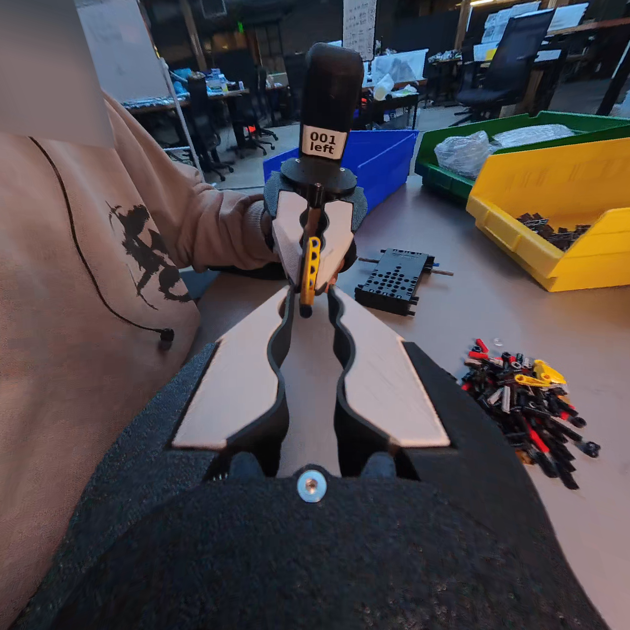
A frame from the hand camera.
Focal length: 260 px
Distance from camera to pixel <244, 181>: does it exceed 500 centimeters? (Y/N) N
For this image, determine the depth of pixel <386, 267>. Report lengths in centimeters. Tell me briefly. Maybe 34.1 centimeters.
Pixel <337, 184> or pixel <407, 355>: which one is nearer the camera? Tell me briefly. It looks like pixel <407, 355> is nearer.
